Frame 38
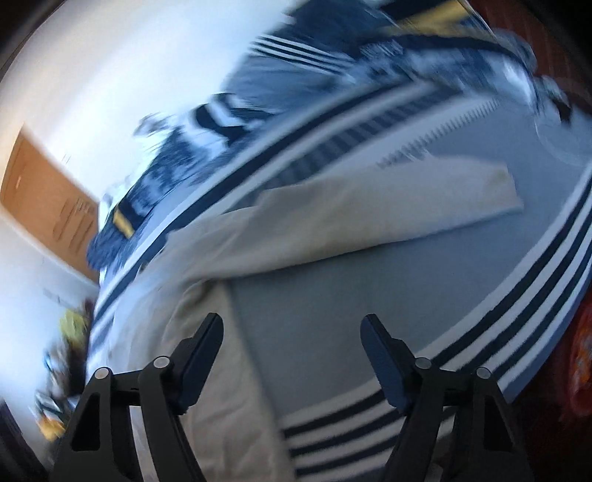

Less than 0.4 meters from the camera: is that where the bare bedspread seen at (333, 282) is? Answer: yes
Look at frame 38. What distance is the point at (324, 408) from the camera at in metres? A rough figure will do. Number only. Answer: 0.18
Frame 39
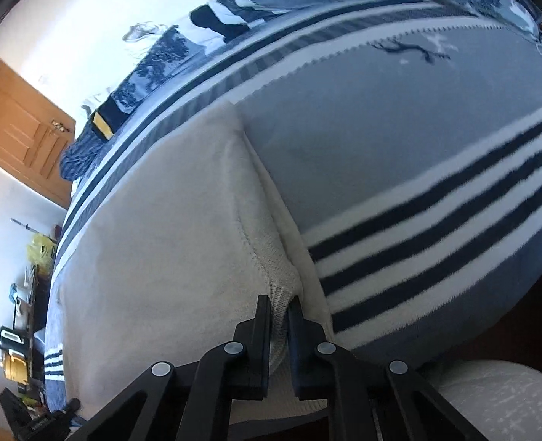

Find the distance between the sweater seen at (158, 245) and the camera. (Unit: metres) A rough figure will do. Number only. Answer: 0.21
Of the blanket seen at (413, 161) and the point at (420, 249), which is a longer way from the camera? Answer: blanket seen at (413, 161)
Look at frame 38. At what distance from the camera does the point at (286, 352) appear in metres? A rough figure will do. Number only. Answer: 0.24
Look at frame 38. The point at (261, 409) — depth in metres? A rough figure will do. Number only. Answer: 0.20
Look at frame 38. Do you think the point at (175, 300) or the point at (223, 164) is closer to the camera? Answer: point at (175, 300)
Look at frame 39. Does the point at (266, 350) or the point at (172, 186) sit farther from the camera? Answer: point at (172, 186)
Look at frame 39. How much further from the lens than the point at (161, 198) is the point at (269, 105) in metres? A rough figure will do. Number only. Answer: 0.05
